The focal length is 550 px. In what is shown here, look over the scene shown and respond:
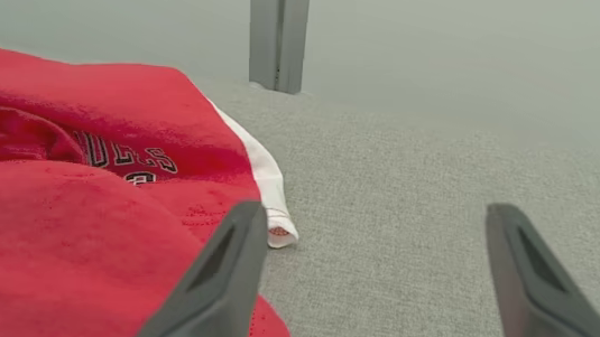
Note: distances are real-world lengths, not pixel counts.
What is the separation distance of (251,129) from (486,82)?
440 millimetres

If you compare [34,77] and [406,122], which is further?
[406,122]

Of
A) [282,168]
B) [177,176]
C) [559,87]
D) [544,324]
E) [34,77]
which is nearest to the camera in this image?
[544,324]

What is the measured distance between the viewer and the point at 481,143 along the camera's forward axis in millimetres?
418

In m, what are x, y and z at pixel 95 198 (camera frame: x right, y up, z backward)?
(-0.083, -0.012, -0.235)

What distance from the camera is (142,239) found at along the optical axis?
0.759 feet

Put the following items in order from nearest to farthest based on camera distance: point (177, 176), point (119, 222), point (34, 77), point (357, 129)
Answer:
point (119, 222)
point (34, 77)
point (177, 176)
point (357, 129)

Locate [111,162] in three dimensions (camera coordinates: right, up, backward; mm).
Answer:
(-96, 3, -295)

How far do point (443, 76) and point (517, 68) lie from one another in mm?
96

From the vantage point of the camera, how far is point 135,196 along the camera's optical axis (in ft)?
0.790

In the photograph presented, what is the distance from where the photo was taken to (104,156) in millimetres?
292

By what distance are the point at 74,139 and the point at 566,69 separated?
0.623 metres

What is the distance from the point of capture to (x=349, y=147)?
1.276 ft

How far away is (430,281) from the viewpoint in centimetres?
27.4

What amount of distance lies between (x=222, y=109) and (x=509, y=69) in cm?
44.3

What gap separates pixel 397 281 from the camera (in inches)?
10.71

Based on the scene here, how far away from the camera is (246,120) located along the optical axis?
0.408 m

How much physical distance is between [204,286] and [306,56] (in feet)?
2.264

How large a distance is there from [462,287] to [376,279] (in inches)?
1.75

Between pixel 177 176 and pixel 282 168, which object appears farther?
pixel 282 168

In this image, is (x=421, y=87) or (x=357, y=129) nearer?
(x=357, y=129)

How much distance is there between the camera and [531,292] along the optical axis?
0.079 meters

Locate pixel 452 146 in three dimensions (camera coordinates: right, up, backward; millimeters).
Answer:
(115, 17, -408)
